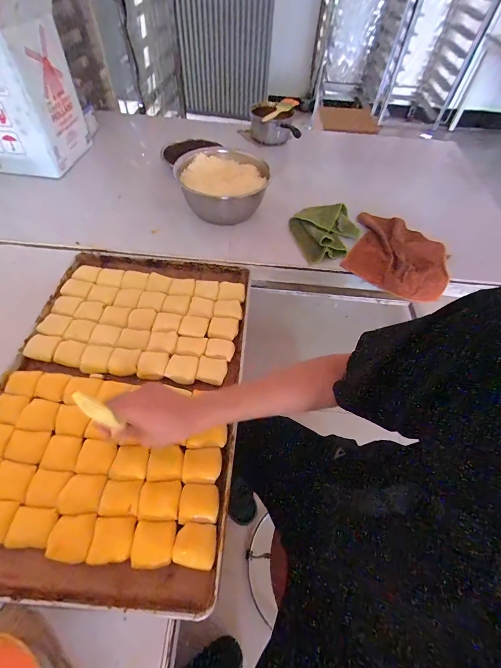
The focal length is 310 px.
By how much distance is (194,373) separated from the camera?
55.5cm

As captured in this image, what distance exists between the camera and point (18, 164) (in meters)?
0.895

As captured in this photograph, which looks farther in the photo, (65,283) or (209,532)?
(65,283)

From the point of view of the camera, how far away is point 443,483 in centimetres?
45.2

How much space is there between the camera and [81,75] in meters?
1.670

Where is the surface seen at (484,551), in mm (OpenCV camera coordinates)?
(304, 283, 403)

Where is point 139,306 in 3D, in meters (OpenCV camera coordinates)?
(-0.226, -0.056, 0.636)

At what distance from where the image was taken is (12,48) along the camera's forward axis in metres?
0.702

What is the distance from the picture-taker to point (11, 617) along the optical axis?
1.202ft

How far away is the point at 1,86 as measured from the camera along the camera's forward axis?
0.744 m

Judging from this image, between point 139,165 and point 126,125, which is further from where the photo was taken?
point 139,165

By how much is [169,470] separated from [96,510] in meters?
0.107

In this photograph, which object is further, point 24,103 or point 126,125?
point 126,125

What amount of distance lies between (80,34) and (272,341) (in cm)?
178.3

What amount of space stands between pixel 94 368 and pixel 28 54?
0.793m

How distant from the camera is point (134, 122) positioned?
127.2cm

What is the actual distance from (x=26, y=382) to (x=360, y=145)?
1379 millimetres

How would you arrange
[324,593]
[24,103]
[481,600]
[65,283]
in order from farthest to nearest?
1. [24,103]
2. [65,283]
3. [324,593]
4. [481,600]

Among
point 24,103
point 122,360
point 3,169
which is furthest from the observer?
point 3,169

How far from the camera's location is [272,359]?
148.6cm

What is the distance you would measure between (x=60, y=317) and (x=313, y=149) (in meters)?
1.149

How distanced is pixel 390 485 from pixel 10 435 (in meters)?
0.594

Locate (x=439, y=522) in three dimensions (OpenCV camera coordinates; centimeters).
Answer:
(26.9, 26.7, 44.1)
